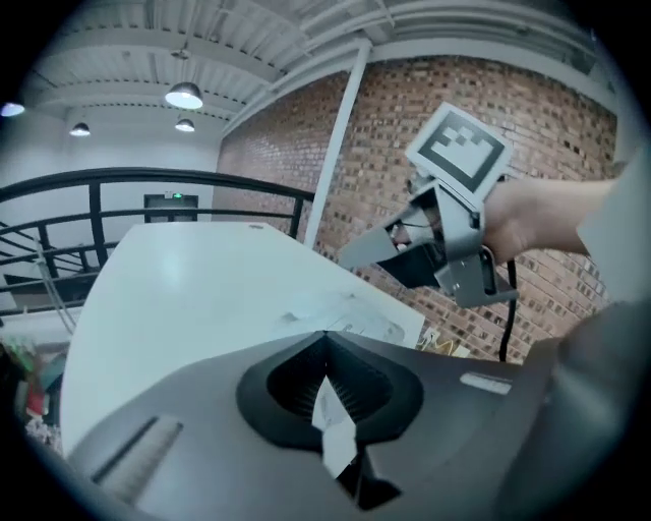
camera range to the spot at pixel (x=293, y=283)	330 mm
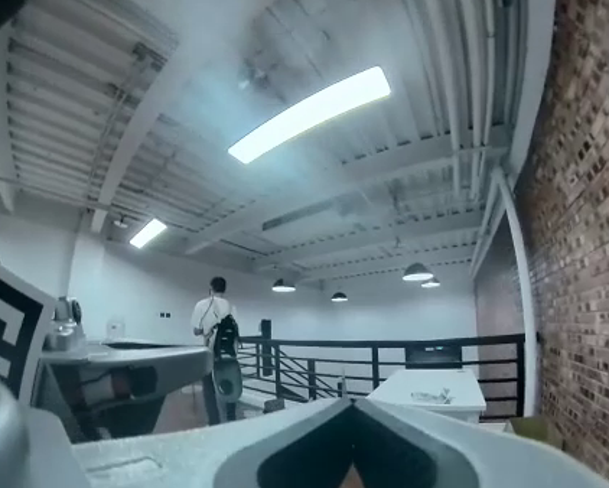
camera range to the spot at pixel (x=504, y=185)	1456 mm
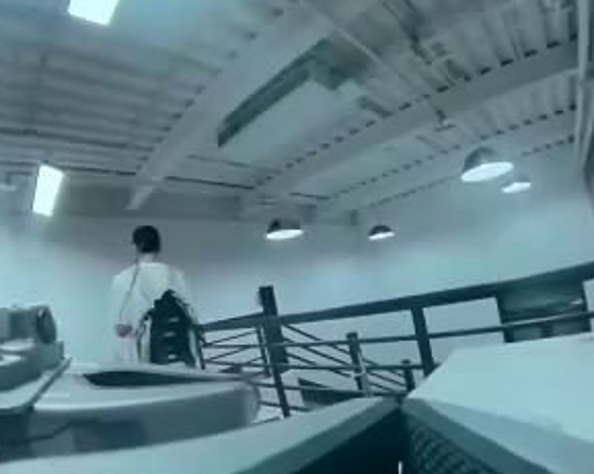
camera range to the spot at pixel (x=216, y=111)	2583 mm
